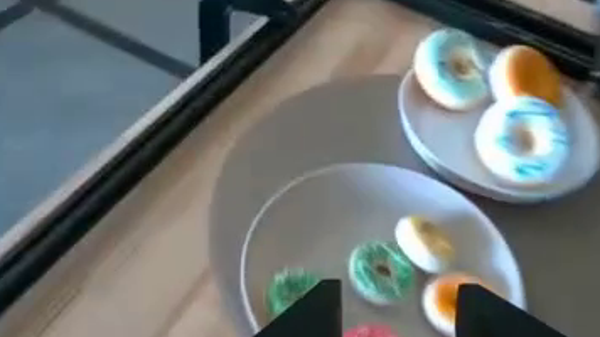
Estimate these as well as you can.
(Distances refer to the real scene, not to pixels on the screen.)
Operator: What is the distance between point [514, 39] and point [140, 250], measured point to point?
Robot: 0.481 metres.
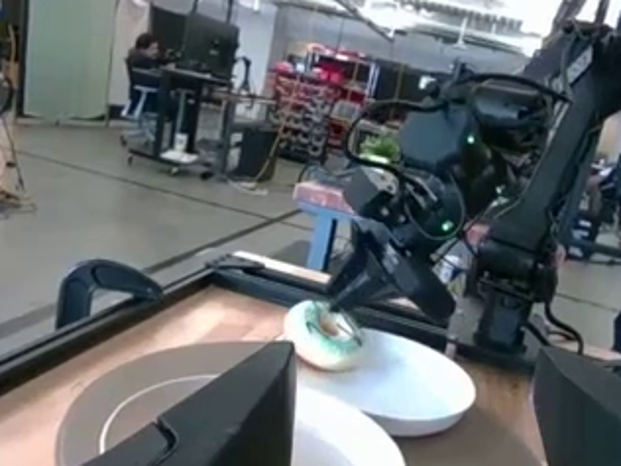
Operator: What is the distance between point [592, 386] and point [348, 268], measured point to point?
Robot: 0.556 metres.
